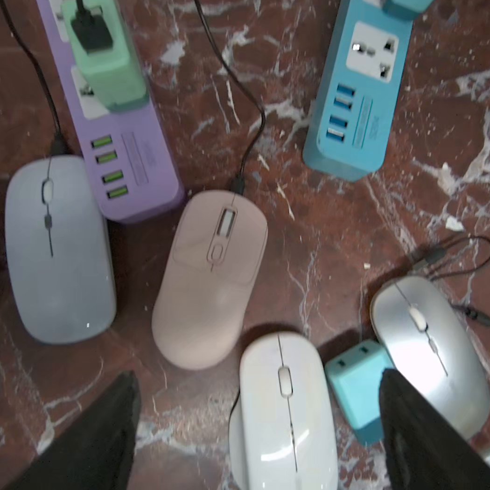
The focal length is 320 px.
Measured point to point, the silver mouse located at (418, 329) and the pink mouse located at (222, 228) are one hundred forty-six millimetres apart.
To grasp the pink mouse located at (222, 228), the gripper must open about fifty-four millimetres.
The camera is separated from the silver mouse located at (418, 329) by two hundred twelve millimetres.
From where the picture was taken, the teal plug block located at (110, 68) is about one hundred fifty-four millimetres away.
